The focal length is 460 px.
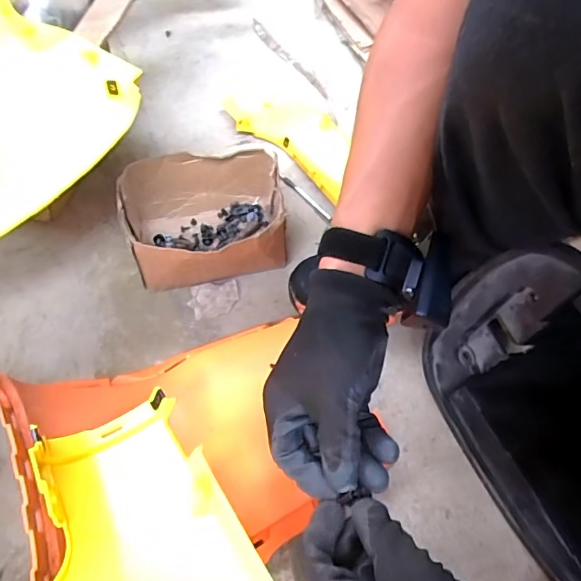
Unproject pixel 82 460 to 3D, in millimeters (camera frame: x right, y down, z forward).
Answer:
(-160, 131, 351)

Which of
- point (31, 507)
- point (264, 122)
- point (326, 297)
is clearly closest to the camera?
point (326, 297)

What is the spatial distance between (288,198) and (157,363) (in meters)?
0.32

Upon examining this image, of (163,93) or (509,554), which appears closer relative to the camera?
(509,554)

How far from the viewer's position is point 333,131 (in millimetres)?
740

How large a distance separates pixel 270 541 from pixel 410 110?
0.38 metres

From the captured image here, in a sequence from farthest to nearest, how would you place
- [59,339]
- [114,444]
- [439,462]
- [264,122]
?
[264,122]
[59,339]
[439,462]
[114,444]

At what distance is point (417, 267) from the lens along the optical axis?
1.074 ft

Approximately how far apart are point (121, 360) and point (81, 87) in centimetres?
31.6

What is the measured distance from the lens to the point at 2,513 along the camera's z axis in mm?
435

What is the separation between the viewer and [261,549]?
411 millimetres

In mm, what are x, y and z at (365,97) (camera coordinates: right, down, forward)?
(52, -132, 312)

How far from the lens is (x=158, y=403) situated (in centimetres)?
37.9

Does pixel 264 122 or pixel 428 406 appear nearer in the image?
pixel 428 406

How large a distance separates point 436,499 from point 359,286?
0.30m

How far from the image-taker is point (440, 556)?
441 millimetres

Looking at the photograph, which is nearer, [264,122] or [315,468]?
[315,468]

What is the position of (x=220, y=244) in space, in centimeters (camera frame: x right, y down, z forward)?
(-9.5, -6.3, 62.3)

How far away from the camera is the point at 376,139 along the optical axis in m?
0.30

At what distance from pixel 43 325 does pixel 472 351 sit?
0.49m

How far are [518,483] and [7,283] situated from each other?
61.9cm

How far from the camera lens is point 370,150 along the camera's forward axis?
0.31m

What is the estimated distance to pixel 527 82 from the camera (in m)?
0.17
